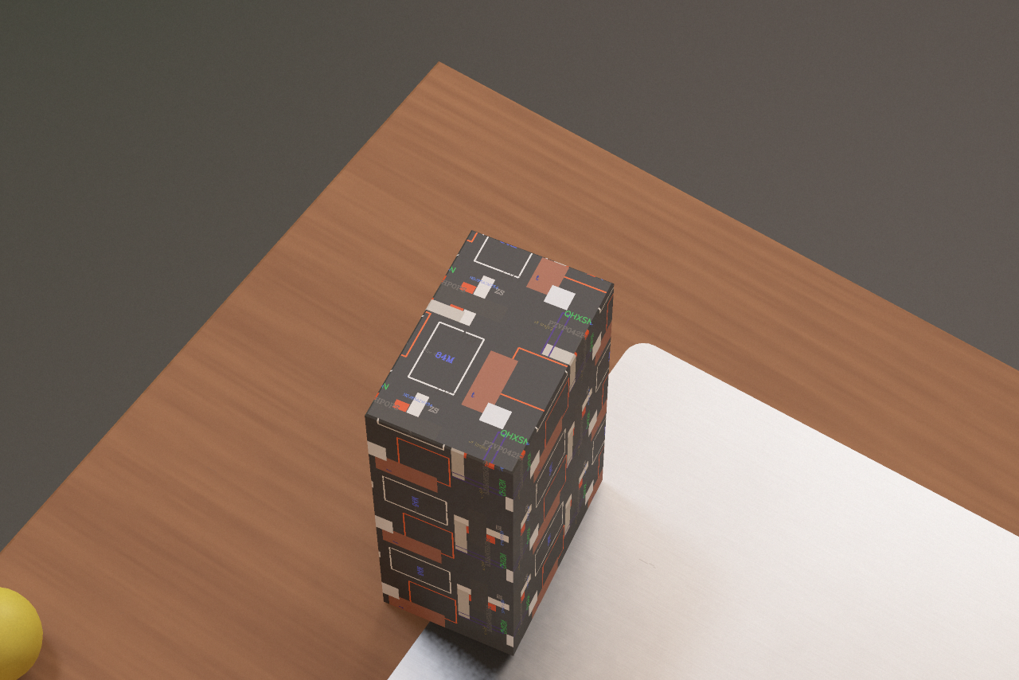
the box located at [490, 439] distance from lens (inches): 37.0
farther one between the spot at [366, 492] and the spot at [298, 161]: spot at [298, 161]
range to the spot at [485, 580] (inches): 40.1
the box located at [490, 439] distance from the spot at [5, 624] (inches): 9.5
viewer distance to the spot at [417, 655] (inches): 42.1
distance from camera to the spot at [505, 632] (inches): 41.4
